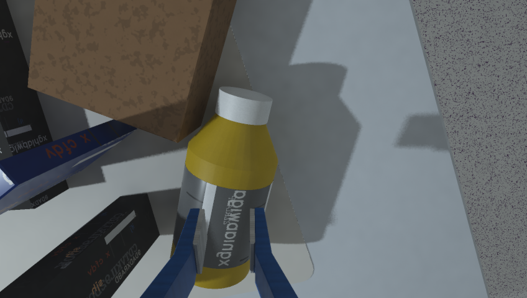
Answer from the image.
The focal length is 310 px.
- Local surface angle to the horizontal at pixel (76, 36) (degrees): 0°
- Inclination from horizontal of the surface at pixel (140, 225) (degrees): 90°
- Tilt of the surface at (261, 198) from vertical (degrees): 29°
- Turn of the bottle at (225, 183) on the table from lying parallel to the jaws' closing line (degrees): 77°
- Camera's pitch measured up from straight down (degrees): 19°
